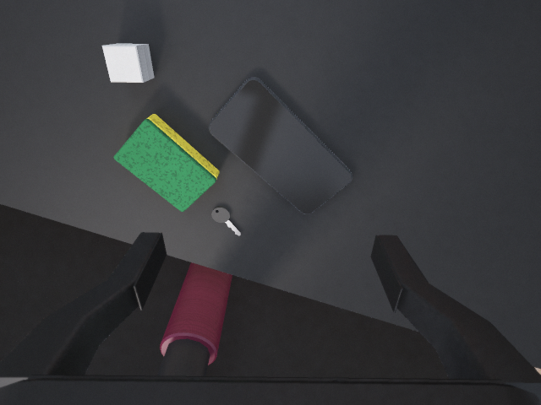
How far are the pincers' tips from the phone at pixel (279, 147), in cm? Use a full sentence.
The separation between the fingertips and the phone at pixel (279, 147) measures 19.4 centimetres.
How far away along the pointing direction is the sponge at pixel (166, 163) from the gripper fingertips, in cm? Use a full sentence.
The sponge at pixel (166, 163) lies ahead of the gripper tips, along the gripper axis, by 17.8 centimetres.
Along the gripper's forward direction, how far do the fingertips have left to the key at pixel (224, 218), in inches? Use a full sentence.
To be level with the key at pixel (224, 218), the gripper must still advance 7.8 inches.
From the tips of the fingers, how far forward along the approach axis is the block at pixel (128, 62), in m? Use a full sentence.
Ignoring sideways offset, the block at pixel (128, 62) is ahead of the fingertips along the gripper's pointing direction by 0.176 metres.
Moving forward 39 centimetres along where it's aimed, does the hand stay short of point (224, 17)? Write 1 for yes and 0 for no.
0
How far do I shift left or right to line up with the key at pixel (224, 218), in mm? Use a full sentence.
I need to move sideways to line up with the key at pixel (224, 218), and the move is 56 millimetres to the left.
